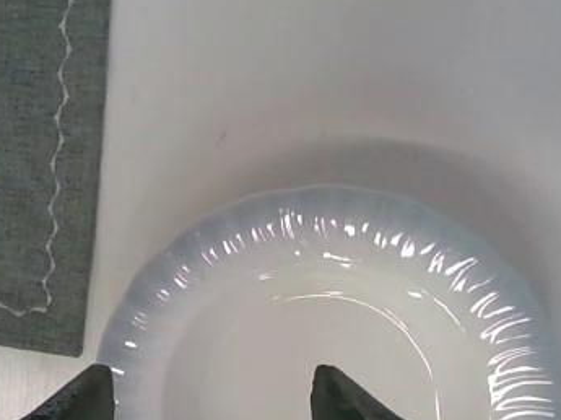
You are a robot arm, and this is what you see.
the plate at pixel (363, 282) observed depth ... 11.3 inches.
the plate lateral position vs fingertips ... Right: 2.7 inches.
